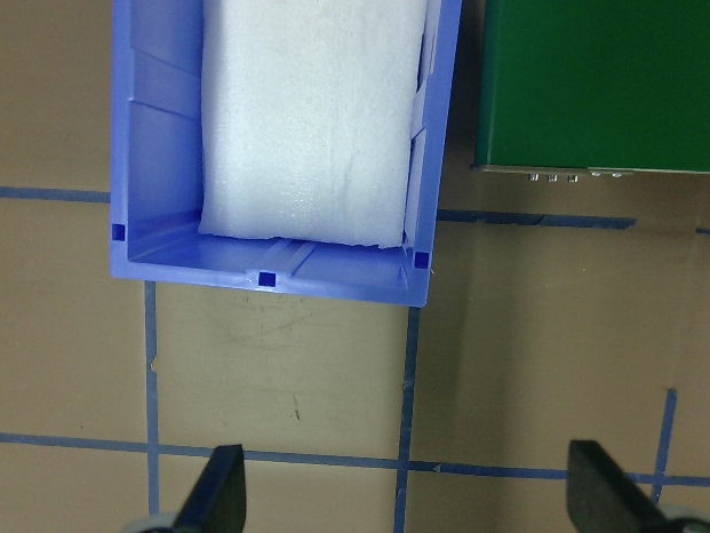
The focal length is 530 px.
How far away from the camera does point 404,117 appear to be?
408 mm

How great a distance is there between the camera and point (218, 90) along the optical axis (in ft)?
1.349

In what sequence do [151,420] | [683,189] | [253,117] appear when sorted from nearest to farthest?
[253,117] → [683,189] → [151,420]

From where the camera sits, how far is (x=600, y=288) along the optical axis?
464 millimetres

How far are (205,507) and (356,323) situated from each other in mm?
366

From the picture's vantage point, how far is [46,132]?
18.09 inches

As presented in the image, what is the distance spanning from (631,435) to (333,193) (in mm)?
354

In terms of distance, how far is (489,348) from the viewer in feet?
1.567

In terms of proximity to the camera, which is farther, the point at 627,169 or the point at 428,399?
the point at 428,399

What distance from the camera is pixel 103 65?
447 millimetres

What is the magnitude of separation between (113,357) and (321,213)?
0.245 meters

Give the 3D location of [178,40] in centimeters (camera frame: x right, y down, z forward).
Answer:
(-12.4, -15.9, 37.3)

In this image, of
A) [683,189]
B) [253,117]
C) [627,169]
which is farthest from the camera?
[683,189]

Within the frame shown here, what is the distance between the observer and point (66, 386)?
1.649 feet

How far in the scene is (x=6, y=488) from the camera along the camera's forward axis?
0.526 m

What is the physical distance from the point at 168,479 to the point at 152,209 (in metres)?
0.294

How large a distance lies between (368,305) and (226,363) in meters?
0.142

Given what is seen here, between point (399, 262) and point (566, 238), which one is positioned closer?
point (399, 262)

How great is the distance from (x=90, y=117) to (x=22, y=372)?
248 millimetres

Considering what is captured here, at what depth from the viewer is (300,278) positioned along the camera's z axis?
1.074ft

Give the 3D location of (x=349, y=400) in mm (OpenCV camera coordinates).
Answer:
(-5, 125, 492)

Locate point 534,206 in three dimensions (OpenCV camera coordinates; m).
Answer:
(0.154, -0.051, 0.453)
